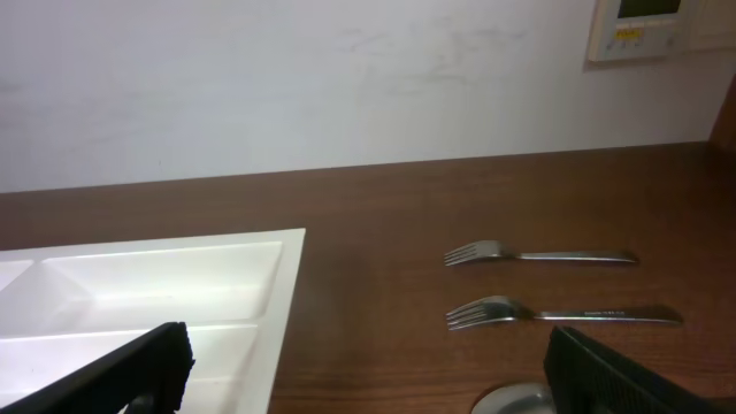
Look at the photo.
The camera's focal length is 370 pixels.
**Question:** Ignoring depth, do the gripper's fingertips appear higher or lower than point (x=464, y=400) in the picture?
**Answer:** Higher.

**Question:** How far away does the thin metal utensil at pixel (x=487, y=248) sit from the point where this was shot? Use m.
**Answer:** 0.395 metres.

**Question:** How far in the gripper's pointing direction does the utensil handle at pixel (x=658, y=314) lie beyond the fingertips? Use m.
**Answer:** 0.170 metres.

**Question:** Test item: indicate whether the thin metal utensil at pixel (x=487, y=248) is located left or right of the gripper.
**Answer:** Right.

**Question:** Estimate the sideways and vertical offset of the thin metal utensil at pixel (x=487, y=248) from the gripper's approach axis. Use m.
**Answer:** Right: 0.128 metres / down: 0.135 metres.

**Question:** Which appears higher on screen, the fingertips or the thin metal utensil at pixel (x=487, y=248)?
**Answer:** The thin metal utensil at pixel (x=487, y=248).

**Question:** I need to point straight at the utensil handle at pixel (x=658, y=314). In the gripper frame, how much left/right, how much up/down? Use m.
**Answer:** Right: 0.241 metres / down: 0.137 metres.

